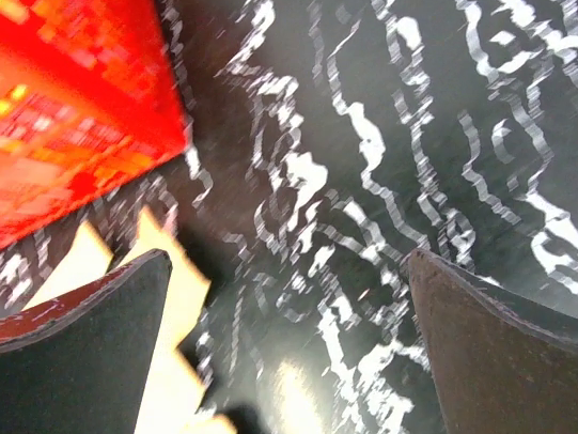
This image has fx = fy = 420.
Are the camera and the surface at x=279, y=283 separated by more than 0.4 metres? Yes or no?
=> No
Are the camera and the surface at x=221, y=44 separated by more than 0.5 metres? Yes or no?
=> No
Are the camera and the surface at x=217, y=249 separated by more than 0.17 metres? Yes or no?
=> Yes
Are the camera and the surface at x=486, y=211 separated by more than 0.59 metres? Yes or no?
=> No
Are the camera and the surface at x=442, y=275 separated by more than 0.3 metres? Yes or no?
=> No
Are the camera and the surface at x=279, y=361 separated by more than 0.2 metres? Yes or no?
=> Yes
